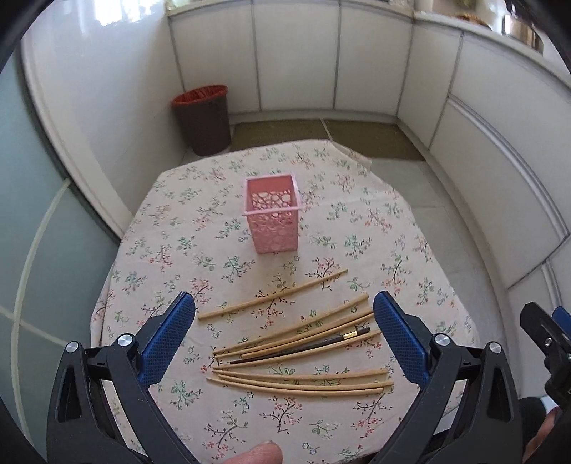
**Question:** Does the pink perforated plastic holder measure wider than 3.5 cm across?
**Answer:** yes

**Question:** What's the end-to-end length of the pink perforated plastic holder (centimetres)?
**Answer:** 11.7 cm

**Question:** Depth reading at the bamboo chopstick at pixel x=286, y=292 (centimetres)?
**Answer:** 31.5 cm

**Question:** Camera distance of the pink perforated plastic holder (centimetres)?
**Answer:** 29.9 cm

